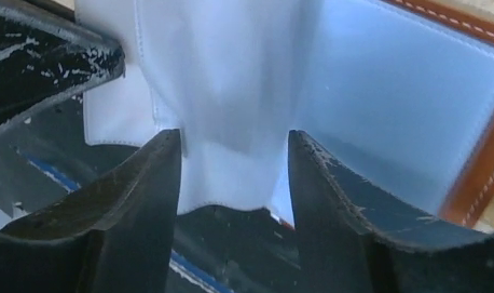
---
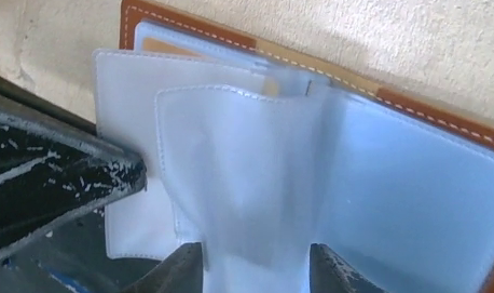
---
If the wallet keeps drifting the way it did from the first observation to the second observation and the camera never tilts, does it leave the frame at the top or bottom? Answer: Bottom
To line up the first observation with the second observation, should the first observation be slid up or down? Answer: Down
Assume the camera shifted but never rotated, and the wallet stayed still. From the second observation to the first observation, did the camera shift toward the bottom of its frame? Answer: Yes
